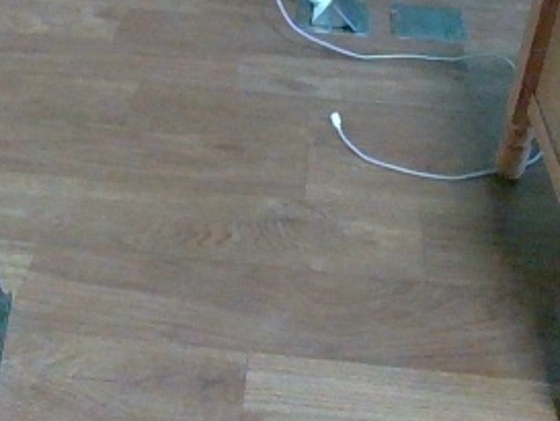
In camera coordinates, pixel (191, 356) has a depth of 31.2 inches.
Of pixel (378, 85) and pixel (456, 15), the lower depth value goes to pixel (378, 85).
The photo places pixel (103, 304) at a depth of 32.8 inches.
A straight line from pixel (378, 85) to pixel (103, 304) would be 21.4 inches long.
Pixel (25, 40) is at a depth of 47.3 inches.
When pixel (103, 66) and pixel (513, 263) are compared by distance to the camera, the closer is pixel (513, 263).
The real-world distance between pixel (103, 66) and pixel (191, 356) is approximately 21.0 inches.
